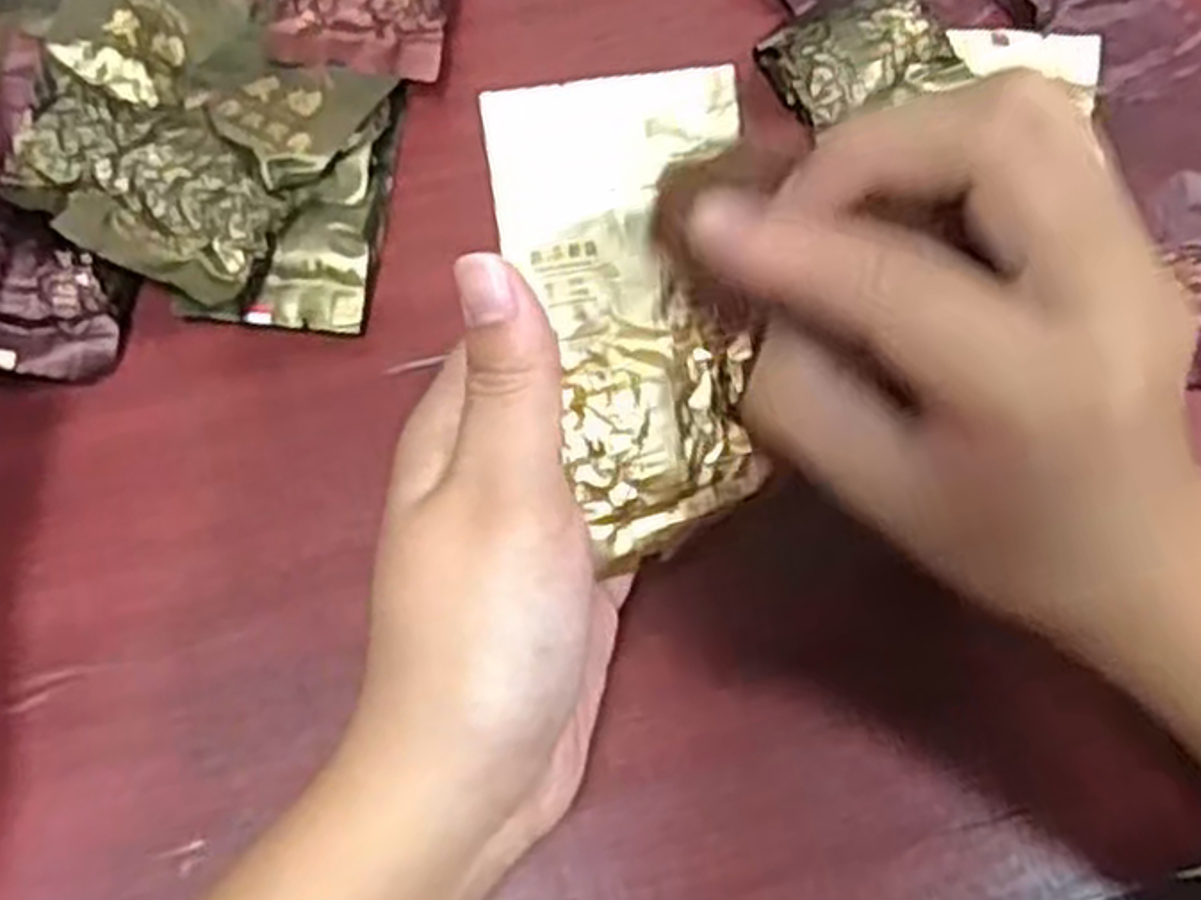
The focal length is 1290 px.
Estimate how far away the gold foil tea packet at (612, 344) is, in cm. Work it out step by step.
Opposite edges: (605, 78), (664, 555)
True size ≈ 10.9 cm
Size in pixels = √((664 − 605)² + (555 − 78)²) = 481 px
Distance from the camera = focal length × true size / size in pixels = 1290 × 10.9 / 481 = 29.2 cm
